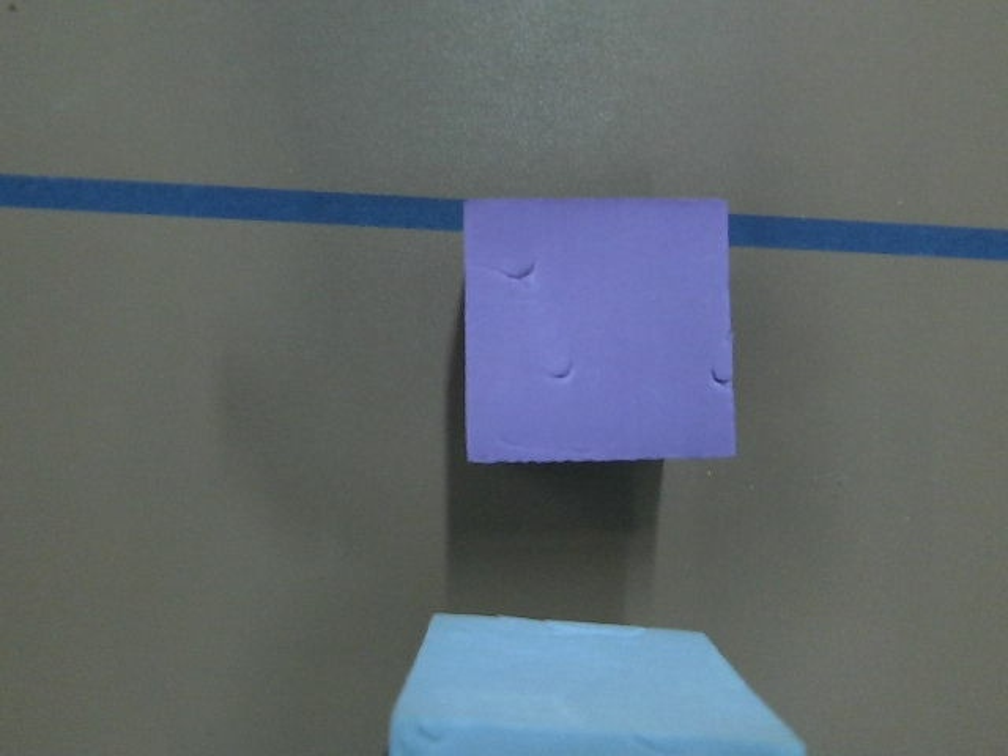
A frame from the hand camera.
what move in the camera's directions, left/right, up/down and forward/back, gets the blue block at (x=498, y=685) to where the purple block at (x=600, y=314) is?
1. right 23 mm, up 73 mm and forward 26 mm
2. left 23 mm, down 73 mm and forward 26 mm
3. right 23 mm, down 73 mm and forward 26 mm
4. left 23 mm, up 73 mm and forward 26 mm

1. right 23 mm, up 73 mm and forward 26 mm

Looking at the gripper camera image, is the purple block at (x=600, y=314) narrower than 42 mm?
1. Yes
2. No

2. No

